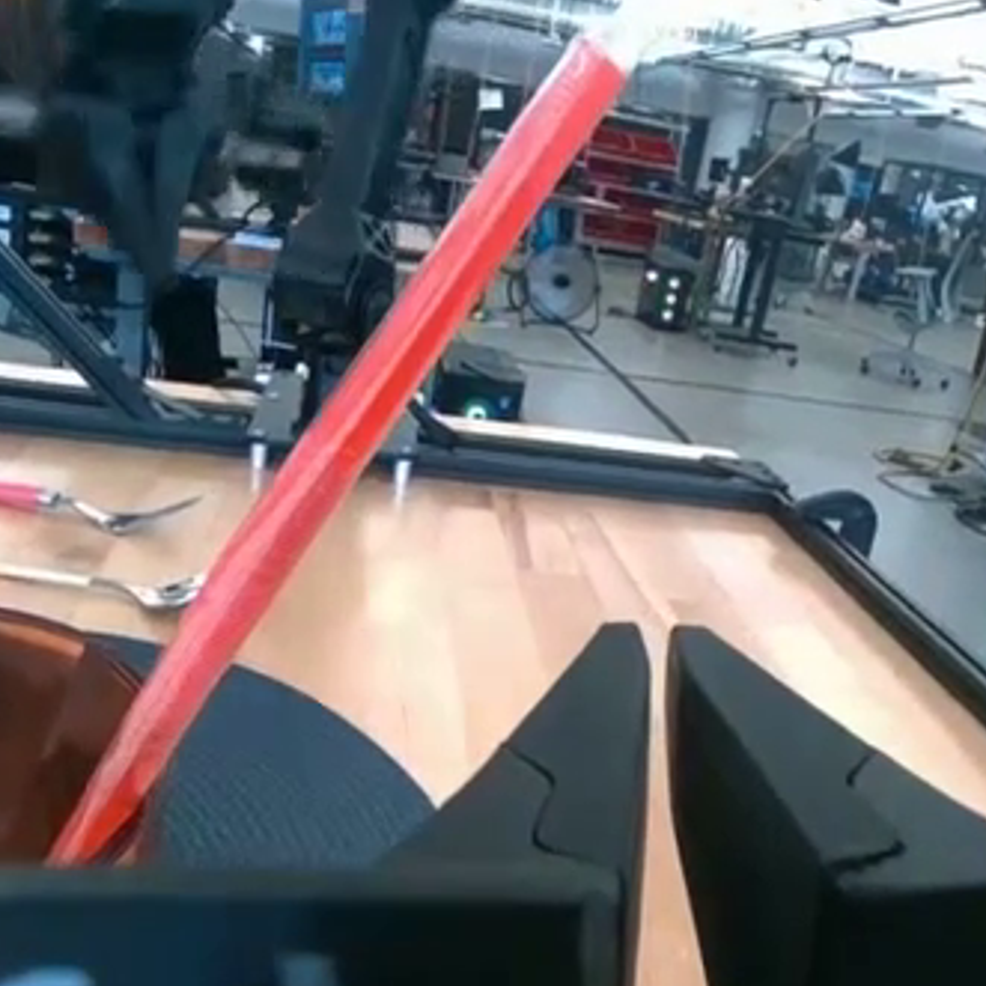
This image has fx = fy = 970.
Q: Calculate the gripper-frame translation, excluding approach, that aligns the gripper with the red straw. A rough figure will do.
A: left 0.01 m, then up 0.06 m
